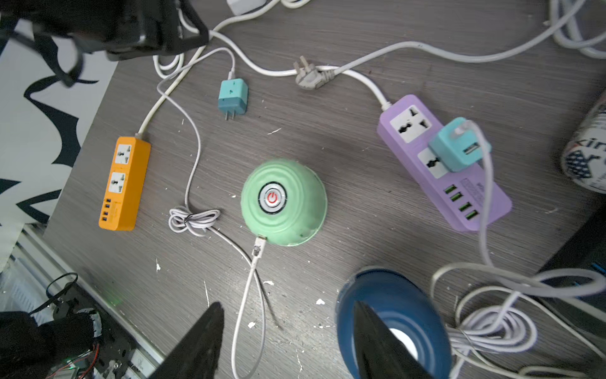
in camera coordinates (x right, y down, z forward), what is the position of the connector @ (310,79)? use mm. (27, -151, 308)
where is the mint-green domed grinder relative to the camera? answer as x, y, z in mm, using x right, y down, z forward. (-6, 9, 197)
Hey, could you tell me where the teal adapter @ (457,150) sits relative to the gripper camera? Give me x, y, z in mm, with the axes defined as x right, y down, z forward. (151, -34, 193)
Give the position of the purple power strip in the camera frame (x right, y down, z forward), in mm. (138, -71, 249)
